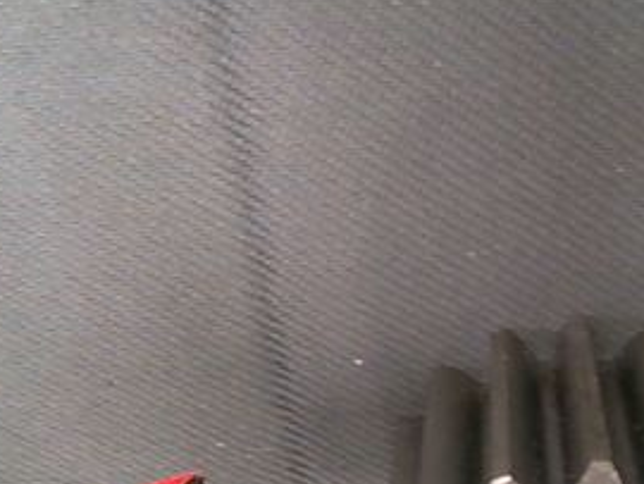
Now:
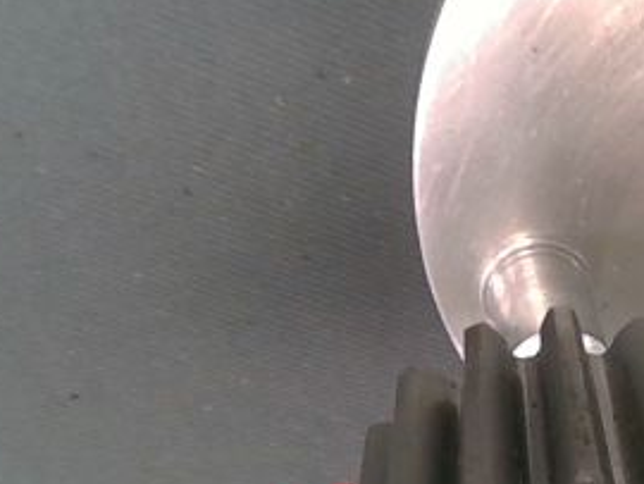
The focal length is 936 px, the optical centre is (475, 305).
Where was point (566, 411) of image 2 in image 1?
on the gripper
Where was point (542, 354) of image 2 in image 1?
on the gripper
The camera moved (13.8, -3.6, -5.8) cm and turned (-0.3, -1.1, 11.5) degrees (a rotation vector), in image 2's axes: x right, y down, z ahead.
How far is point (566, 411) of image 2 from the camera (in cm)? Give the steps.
Match in image 1: it moves with the camera, so can't triangulate
Depth ≈ 7.6 cm
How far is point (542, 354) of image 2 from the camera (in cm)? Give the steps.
Match in image 1: it moves with the camera, so can't triangulate
Depth ≈ 8.4 cm
